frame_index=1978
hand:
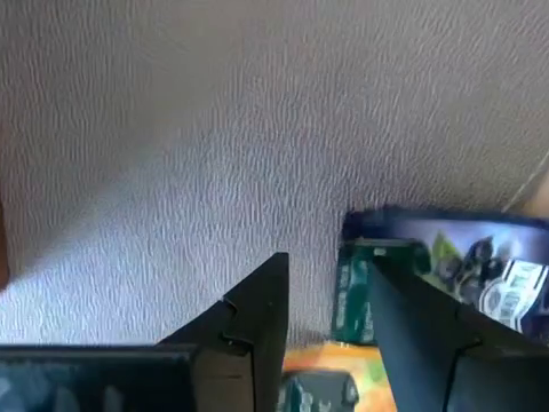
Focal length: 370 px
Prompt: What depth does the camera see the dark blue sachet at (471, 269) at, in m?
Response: 0.106 m

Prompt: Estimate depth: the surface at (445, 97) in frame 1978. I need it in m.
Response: 0.100 m

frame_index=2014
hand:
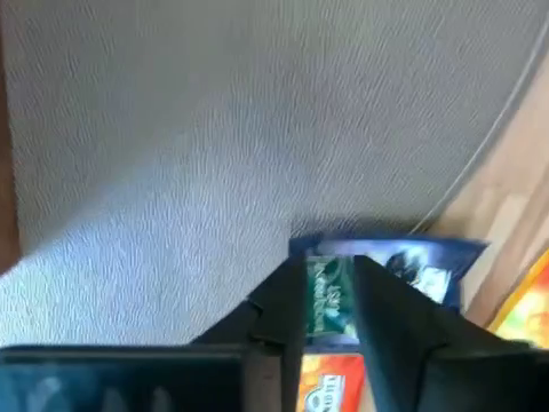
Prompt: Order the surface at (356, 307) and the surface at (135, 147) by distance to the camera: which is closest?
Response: the surface at (356, 307)

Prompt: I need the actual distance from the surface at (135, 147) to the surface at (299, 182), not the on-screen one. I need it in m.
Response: 0.060 m

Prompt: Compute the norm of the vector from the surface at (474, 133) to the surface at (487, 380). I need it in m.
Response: 0.107 m

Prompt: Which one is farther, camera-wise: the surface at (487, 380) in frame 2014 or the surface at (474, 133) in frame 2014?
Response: the surface at (474, 133) in frame 2014

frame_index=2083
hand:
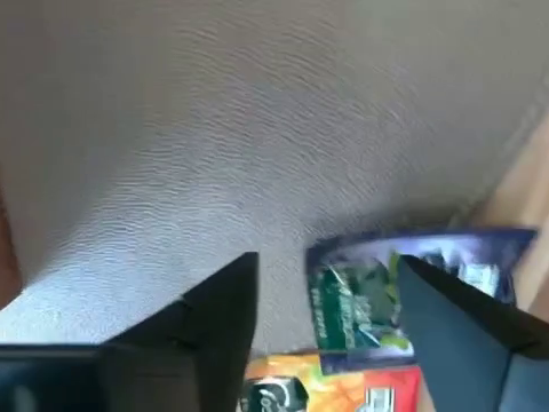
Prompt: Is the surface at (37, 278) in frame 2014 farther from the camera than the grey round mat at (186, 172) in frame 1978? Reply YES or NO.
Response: YES

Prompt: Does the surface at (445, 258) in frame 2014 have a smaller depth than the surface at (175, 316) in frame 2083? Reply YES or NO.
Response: NO

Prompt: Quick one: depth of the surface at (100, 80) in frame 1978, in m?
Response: 0.106 m

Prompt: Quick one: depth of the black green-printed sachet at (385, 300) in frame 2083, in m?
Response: 0.124 m

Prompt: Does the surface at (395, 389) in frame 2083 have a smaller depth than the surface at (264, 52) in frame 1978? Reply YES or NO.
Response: NO

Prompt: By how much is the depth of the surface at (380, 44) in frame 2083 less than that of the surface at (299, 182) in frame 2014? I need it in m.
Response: 0.037 m

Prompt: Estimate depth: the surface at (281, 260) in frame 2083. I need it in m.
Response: 0.130 m

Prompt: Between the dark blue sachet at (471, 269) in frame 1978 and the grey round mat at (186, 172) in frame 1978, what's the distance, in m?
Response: 0.090 m

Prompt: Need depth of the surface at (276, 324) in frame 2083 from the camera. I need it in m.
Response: 0.140 m

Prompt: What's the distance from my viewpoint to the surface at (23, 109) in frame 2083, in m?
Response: 0.118 m

